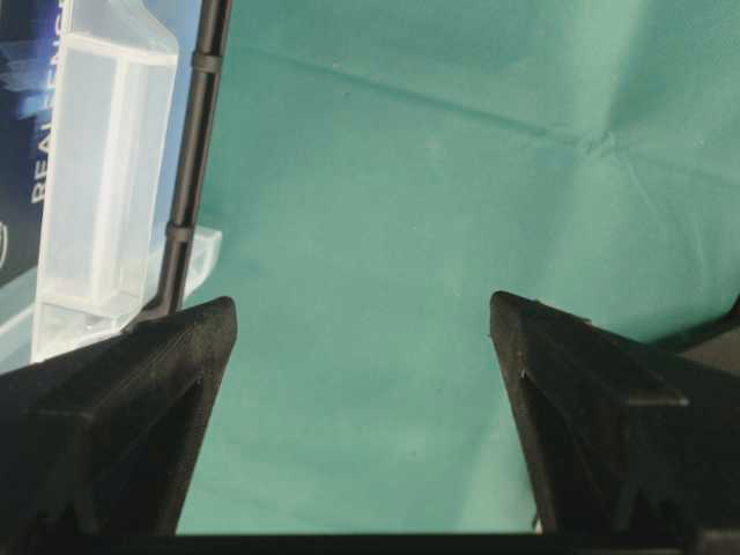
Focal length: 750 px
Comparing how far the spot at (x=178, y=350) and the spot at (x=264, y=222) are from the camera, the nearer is the spot at (x=178, y=350).
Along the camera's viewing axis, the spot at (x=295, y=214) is 14.6in out.
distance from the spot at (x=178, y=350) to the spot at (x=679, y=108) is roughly 11.1in
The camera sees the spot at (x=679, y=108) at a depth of 13.1in.
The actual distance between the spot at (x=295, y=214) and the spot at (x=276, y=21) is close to 3.6in.
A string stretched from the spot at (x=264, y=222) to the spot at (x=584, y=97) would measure 6.4in.
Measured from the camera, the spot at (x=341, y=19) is 13.3in away.
